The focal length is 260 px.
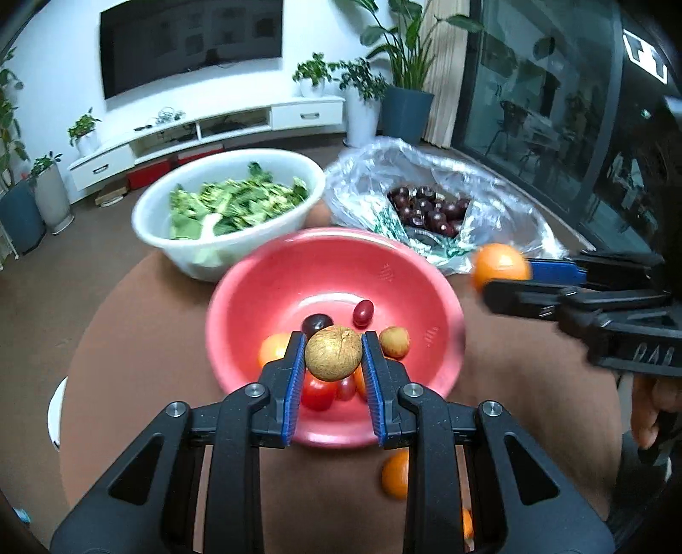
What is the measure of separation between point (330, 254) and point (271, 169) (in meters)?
0.191

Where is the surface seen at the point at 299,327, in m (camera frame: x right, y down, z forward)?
(-0.031, 0.050, 0.241)

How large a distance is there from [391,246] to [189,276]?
23.4 cm

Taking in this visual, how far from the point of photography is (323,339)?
4.24 inches

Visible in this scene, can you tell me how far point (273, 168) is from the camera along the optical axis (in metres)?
0.359

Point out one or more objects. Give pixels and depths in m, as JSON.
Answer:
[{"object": "pink bowl", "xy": [255, 293], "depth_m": 0.226}, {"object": "desk", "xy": [127, 323], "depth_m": 0.229}, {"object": "brown fruit", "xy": [333, 352], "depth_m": 0.103}]

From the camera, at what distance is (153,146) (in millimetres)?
1422

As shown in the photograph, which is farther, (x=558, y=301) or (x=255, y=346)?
(x=255, y=346)

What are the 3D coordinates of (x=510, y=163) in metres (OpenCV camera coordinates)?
(1.729, -1.078, 1.976)

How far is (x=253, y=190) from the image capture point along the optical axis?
0.313m

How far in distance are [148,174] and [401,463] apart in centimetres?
205.4

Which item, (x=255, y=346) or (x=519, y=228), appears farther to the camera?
(x=519, y=228)

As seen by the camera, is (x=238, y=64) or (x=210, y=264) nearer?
(x=210, y=264)

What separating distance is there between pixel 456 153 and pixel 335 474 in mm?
2672

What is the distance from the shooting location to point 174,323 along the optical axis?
0.237 m

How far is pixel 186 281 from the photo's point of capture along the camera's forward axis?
0.278m

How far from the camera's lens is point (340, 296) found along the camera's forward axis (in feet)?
0.873

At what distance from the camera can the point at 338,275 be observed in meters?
0.266
